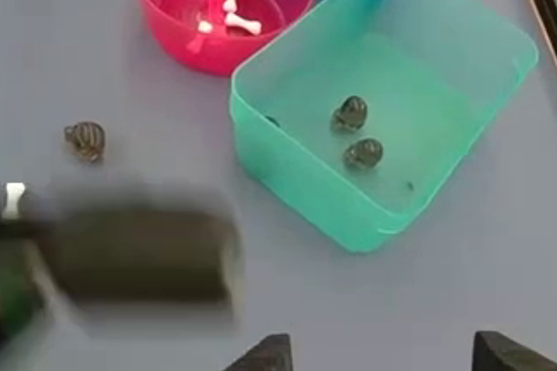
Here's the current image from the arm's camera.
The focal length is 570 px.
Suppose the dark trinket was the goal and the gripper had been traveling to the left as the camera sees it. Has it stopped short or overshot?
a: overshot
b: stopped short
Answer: b: stopped short
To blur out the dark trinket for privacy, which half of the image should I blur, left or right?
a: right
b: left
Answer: b: left
